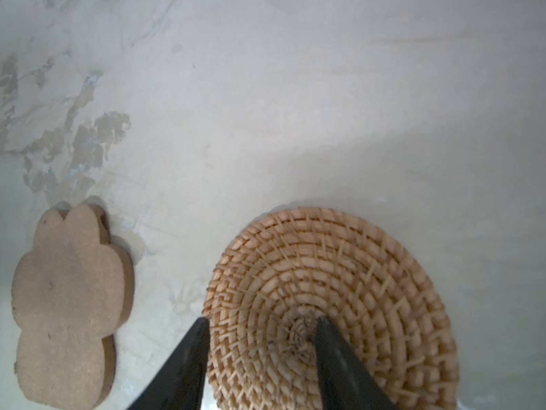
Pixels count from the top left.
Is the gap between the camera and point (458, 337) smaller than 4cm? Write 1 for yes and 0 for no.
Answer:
0
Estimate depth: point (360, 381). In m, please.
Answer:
0.064m from the camera.
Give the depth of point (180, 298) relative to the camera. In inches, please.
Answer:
Close to 5.0in.
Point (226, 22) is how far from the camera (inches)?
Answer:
About 5.5in.
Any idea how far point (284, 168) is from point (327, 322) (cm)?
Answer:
Around 6.7cm, point to point.
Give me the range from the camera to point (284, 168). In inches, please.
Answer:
It's about 4.6in away.
